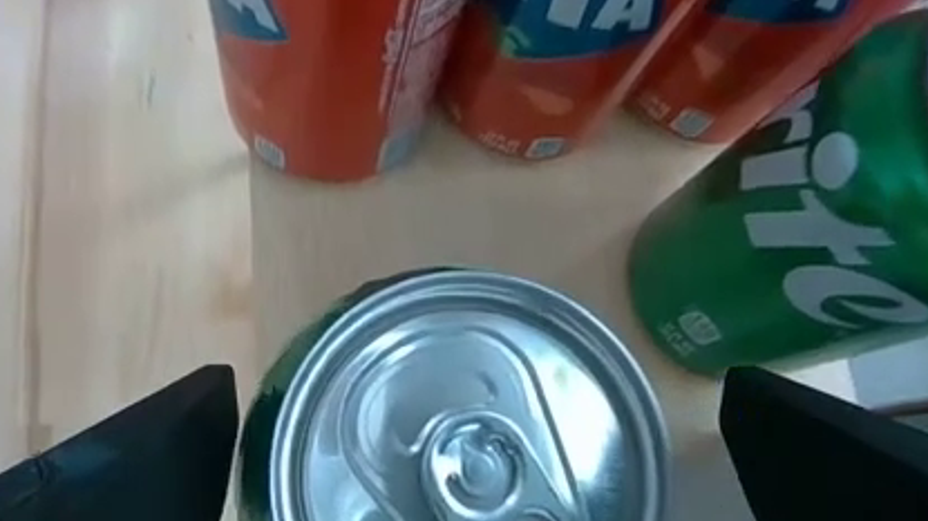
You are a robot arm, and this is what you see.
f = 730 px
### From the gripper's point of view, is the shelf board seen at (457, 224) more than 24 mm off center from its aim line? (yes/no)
no

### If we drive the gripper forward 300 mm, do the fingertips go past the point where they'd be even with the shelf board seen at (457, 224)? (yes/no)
yes

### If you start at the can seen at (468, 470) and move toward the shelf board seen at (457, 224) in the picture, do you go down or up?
up

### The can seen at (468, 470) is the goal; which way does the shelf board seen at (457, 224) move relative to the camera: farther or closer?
closer

